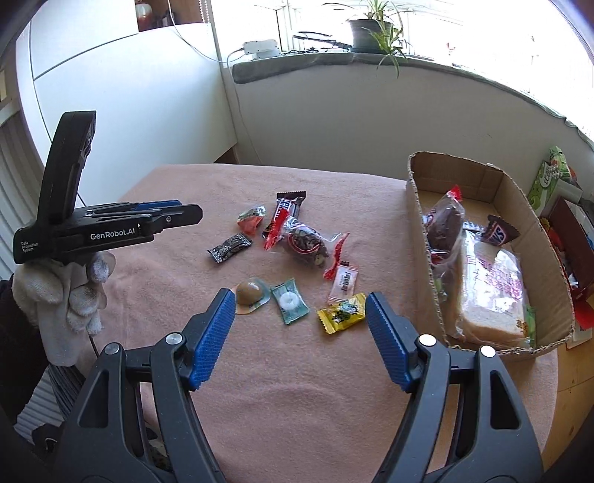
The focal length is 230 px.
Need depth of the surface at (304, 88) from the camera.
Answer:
around 61.3 cm
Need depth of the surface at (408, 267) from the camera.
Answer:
around 21.9 cm
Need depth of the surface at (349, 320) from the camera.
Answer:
around 18.4 cm
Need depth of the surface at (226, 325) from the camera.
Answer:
around 9.8 cm
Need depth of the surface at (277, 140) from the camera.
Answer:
around 77.7 cm
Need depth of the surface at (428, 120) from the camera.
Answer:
around 54.5 cm
